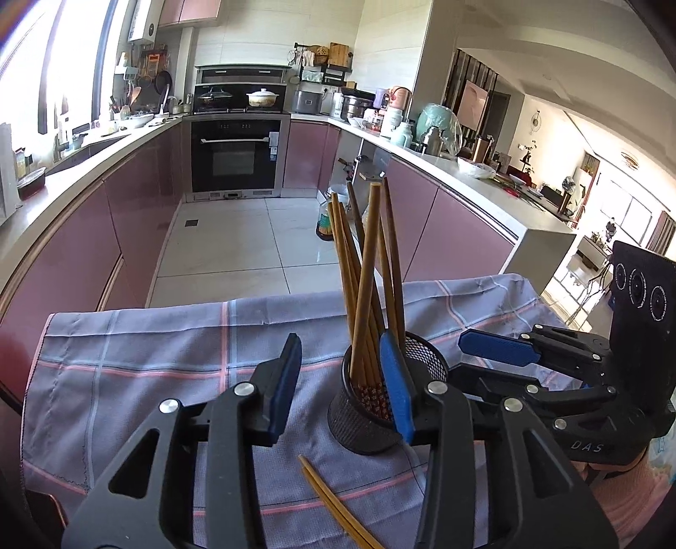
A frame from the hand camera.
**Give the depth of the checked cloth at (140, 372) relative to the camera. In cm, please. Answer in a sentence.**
The checked cloth at (140, 372) appears at a camera distance of 20.3 cm.

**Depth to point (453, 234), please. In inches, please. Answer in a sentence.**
Point (453, 234) sits 36.1 in from the camera.

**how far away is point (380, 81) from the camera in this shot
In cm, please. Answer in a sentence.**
Along the camera's viewing axis, point (380, 81) is 172.4 cm out.

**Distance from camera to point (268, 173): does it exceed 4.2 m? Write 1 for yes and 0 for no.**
0

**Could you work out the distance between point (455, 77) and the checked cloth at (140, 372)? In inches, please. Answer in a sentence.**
The vector from point (455, 77) to the checked cloth at (140, 372) has a length of 161.5 in.

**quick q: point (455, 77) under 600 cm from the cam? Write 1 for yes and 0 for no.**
1

